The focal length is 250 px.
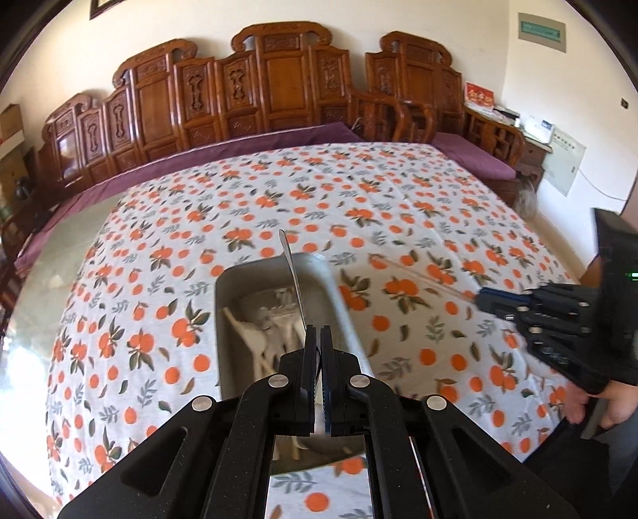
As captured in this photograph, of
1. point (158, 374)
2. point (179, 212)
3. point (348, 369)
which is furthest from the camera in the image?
point (179, 212)

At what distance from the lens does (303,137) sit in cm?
100.2

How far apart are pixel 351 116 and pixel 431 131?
0.53 meters

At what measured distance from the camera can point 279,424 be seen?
6.5cm

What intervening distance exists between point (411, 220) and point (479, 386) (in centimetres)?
28.8

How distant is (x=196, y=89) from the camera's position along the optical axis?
0.87 meters

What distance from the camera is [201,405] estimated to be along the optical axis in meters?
0.06

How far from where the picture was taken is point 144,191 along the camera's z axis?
1.692ft

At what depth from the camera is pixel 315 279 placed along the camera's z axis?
0.29 metres

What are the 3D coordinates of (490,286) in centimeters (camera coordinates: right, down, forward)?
(25.7, 2.3, 30.2)

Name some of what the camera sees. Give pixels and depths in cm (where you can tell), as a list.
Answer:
- purple cushion [471,156]: 91.2 cm
- thin metal utensil [295,280]

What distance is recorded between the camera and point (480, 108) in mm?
1151

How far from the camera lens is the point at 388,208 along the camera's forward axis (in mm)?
423

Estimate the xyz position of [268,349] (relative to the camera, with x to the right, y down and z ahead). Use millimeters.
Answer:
(-49, 77, 229)

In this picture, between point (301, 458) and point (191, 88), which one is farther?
point (191, 88)

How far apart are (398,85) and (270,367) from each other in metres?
1.52

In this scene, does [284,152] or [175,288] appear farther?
[284,152]

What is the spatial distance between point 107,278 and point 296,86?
120.3 centimetres
